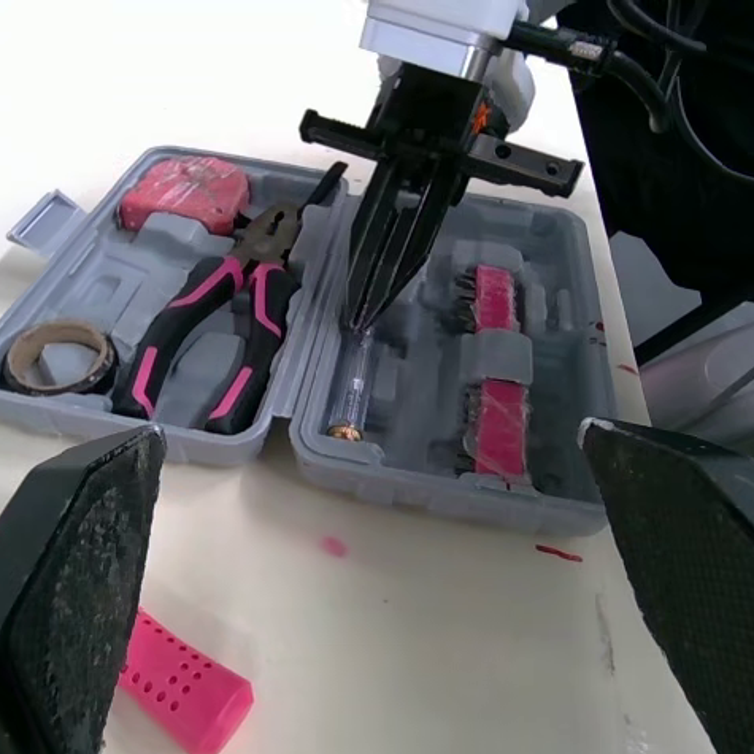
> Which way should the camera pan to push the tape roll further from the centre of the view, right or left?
Right.
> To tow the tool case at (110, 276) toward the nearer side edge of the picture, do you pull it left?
Yes.
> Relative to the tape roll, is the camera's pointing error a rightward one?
Yes.
